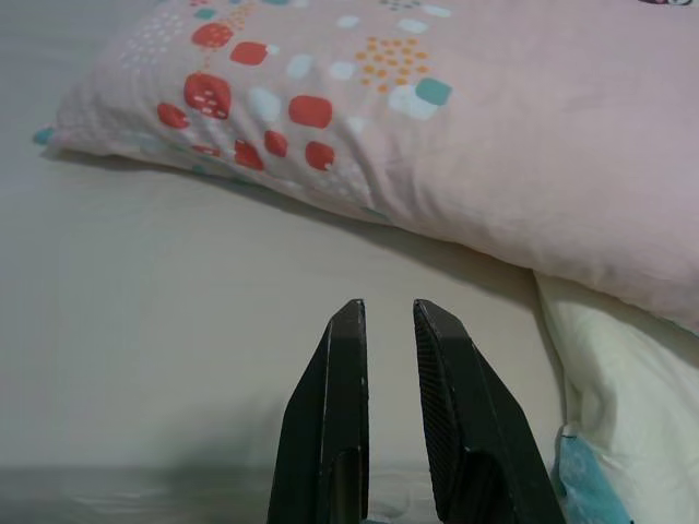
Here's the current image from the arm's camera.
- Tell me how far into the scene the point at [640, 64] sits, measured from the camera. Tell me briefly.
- About 35.4 centimetres from the camera.
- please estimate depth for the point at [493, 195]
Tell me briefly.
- The point at [493, 195] sits about 31.5 centimetres away.
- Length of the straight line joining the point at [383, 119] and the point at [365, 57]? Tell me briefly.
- Approximately 5.9 centimetres.
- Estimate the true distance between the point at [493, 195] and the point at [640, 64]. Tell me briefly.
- Roughly 17.6 centimetres in a straight line.
